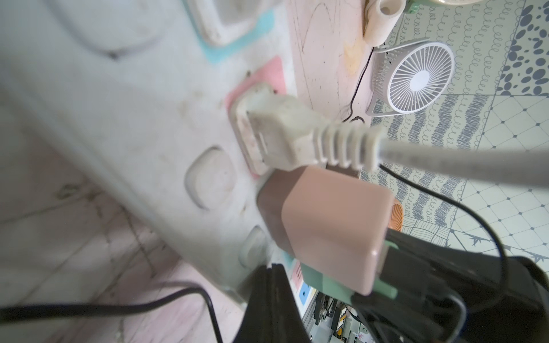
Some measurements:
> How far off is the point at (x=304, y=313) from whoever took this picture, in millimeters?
355 mm
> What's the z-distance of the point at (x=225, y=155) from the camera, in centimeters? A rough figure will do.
6 cm
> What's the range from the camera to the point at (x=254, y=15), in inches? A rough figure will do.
2 in
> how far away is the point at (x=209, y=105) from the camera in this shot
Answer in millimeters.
54 mm
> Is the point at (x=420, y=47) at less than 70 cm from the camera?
yes
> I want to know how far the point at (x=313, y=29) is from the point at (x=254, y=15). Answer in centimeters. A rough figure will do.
13 cm
